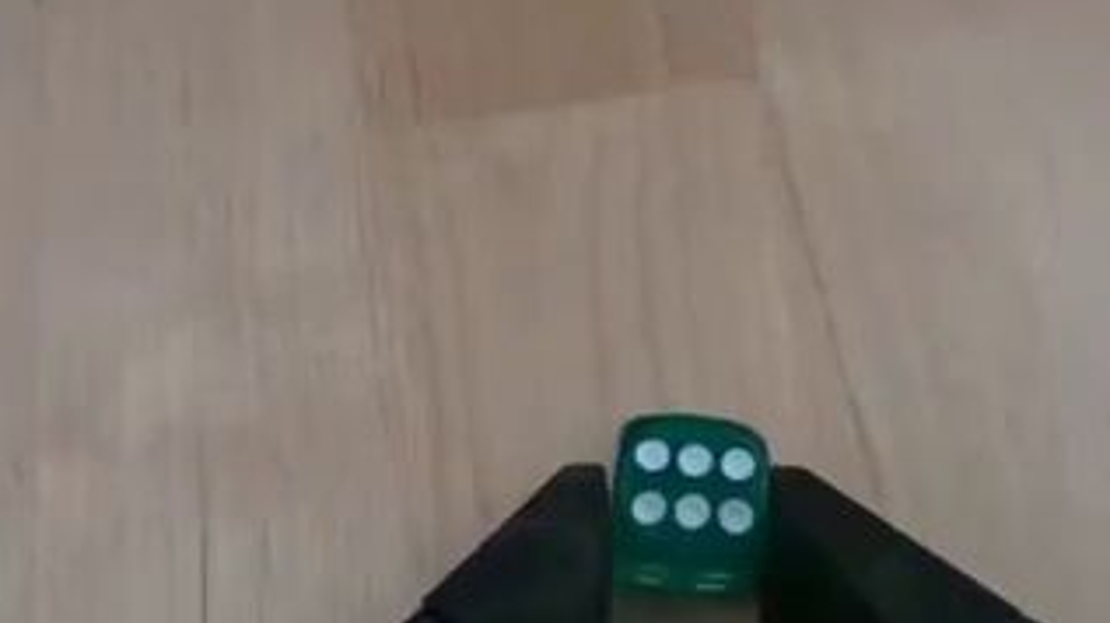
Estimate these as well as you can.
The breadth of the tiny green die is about 1.3 centimeters.
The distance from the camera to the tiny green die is 10.0 centimeters.
